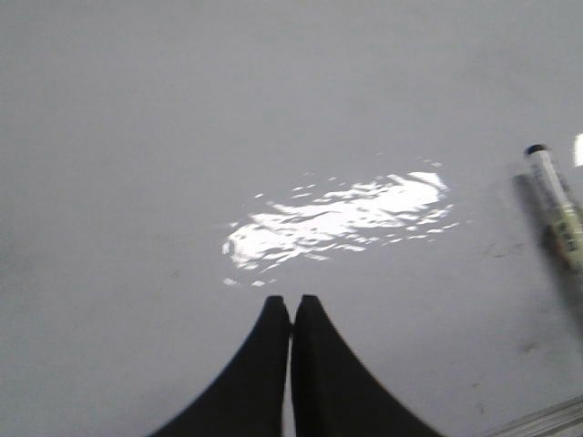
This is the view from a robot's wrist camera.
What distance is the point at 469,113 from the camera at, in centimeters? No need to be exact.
34 cm.
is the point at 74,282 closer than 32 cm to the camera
Yes.
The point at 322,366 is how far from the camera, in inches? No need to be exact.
3 in.
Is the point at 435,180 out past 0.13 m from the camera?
Yes.
